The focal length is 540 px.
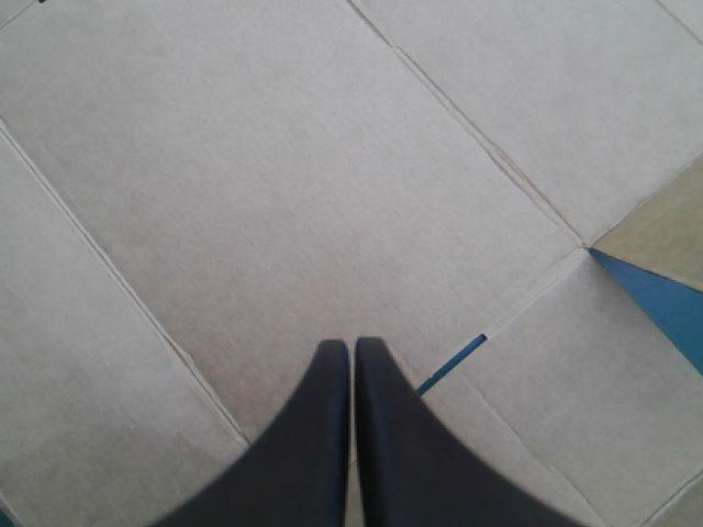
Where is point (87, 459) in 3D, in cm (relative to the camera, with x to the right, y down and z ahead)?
(-12.3, 10.6, 26.0)

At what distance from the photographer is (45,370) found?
26.5cm

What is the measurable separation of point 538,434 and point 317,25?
0.217 meters

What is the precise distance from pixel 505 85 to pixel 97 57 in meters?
0.202

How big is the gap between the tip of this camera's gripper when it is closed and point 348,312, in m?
0.135

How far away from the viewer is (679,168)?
246 millimetres

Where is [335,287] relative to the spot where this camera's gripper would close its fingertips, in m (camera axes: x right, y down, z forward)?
(-0.007, -0.007, 0.137)

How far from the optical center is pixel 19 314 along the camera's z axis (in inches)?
10.58

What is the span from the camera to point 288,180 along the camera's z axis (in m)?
0.263

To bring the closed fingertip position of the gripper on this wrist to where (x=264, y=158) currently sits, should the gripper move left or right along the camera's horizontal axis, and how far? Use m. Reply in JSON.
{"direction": "left", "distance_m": 0.042}

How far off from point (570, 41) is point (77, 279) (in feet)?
0.858

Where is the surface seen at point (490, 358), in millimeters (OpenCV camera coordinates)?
(65, 56, 248)

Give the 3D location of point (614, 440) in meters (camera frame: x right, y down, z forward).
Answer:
(0.117, 0.090, 0.240)

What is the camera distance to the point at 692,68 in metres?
0.249

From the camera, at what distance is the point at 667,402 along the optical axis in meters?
0.239

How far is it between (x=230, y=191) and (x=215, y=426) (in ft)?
0.366

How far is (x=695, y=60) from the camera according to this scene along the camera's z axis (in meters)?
0.249

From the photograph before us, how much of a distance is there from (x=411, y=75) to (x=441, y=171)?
4.9 centimetres

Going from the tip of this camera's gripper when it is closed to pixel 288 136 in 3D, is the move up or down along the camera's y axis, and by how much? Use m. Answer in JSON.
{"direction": "up", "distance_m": 0.080}

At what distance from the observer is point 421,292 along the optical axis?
0.253 meters

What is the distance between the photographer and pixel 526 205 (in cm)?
25.2

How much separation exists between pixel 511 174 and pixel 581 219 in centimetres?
3.7
